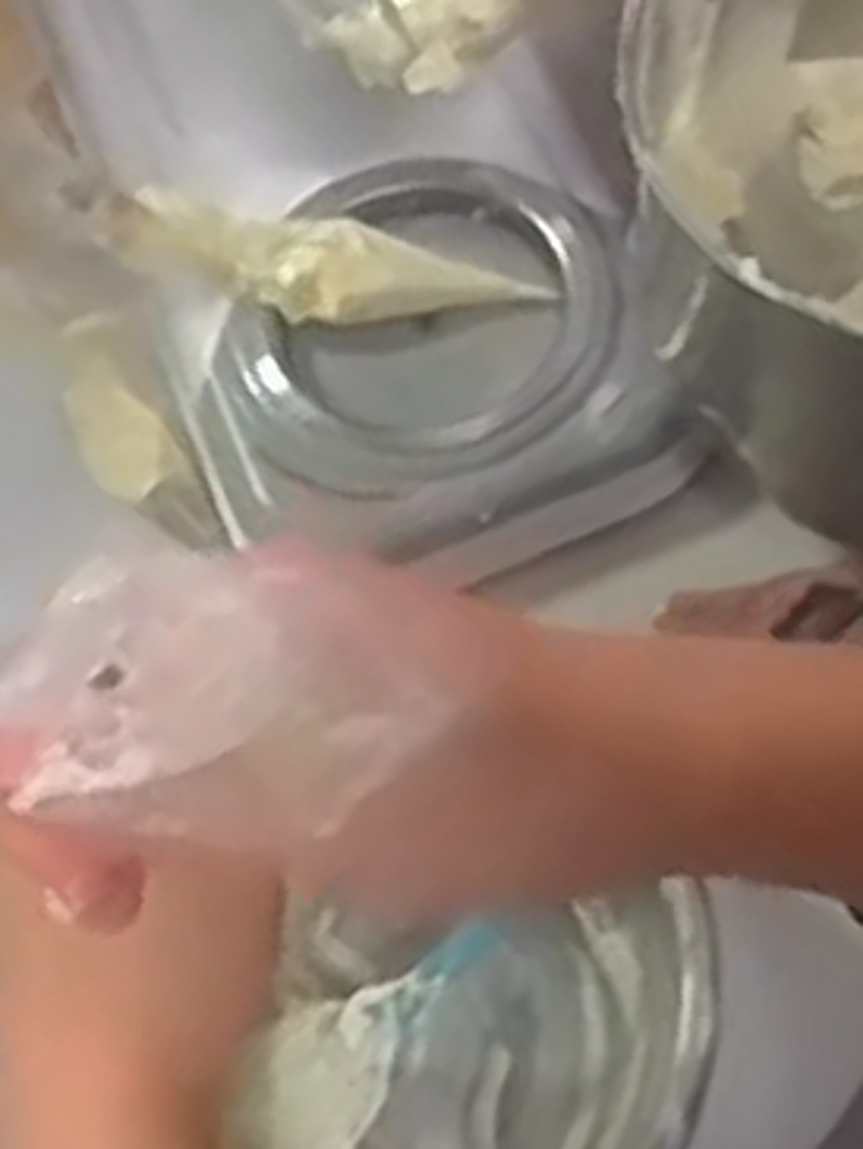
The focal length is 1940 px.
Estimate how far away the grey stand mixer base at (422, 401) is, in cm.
80.0
